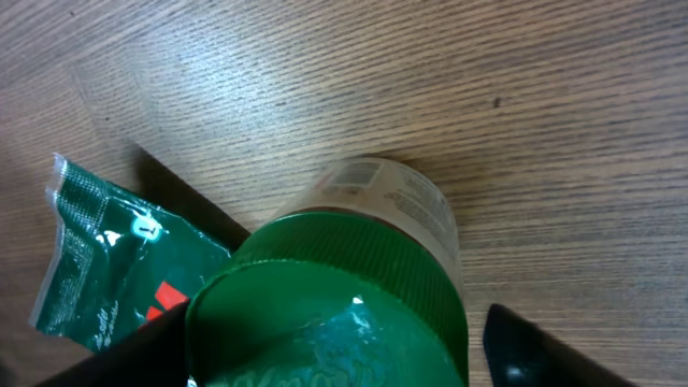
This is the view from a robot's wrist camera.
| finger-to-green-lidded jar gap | 0.030 meters |
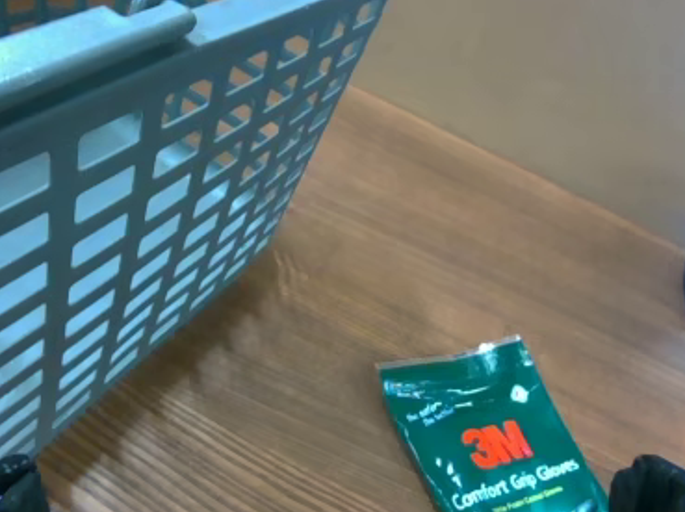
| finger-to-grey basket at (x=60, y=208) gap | 0.129 meters |
